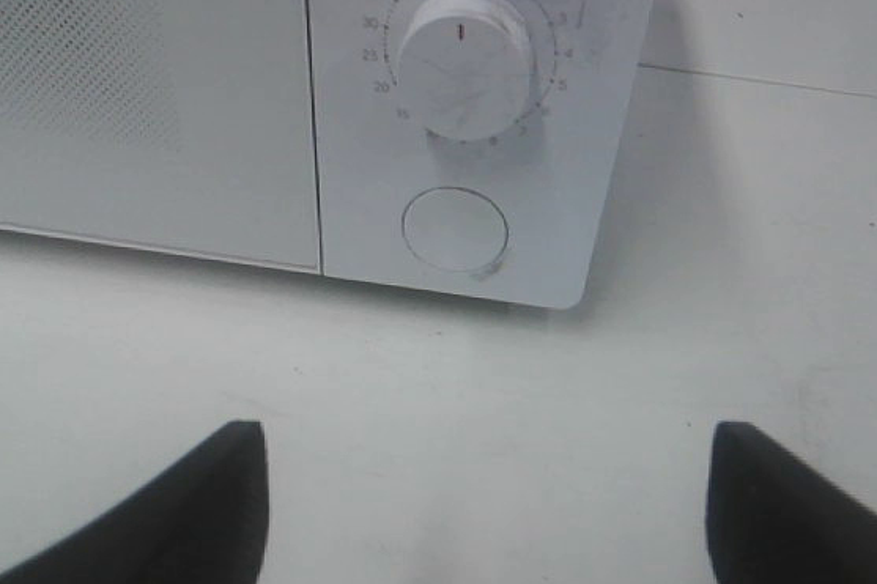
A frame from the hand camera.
remaining fingertip advance to the round control at (465,60)	111 millimeters
left/right shift for the round control at (465,60)	5 millimeters left
distance from fingertips to the round button at (454,229)	149 millimeters
Camera frame vertical offset sign from the gripper's centerline for the round control at (465,60)	up
